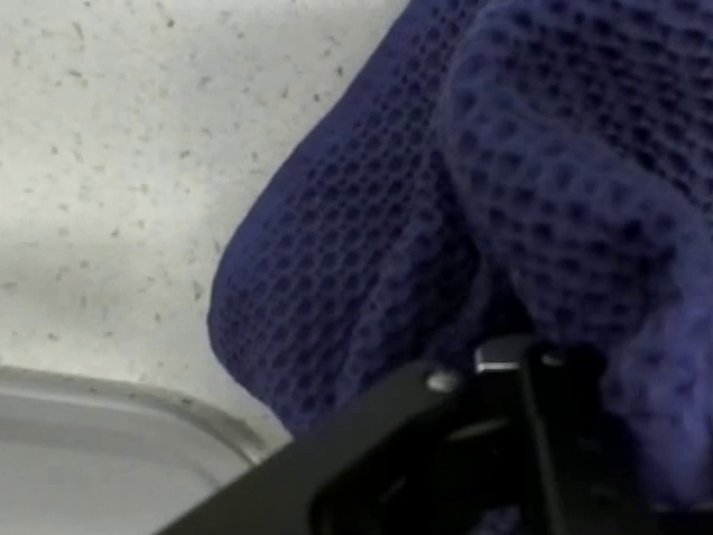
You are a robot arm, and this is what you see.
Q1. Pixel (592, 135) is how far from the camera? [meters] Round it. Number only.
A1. 0.12

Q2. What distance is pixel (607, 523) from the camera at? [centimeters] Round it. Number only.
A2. 8

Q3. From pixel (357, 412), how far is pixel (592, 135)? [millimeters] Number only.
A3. 55

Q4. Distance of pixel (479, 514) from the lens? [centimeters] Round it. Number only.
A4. 12

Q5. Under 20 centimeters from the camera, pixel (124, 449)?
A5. No.

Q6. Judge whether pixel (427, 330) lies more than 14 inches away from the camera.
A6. No.

